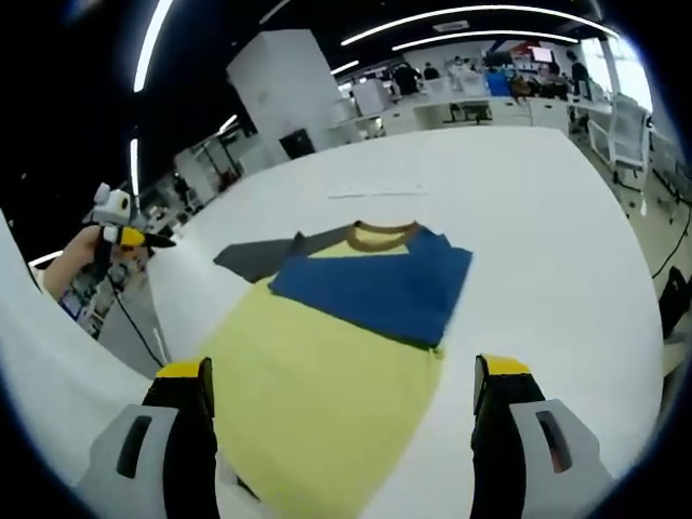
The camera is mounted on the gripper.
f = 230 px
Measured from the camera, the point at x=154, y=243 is 343 mm away.
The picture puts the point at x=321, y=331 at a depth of 286 mm.
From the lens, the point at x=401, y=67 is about 3169 mm away.
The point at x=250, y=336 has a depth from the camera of 327 mm.
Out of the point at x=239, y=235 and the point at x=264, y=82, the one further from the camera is the point at x=264, y=82.
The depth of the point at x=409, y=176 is 540 mm.
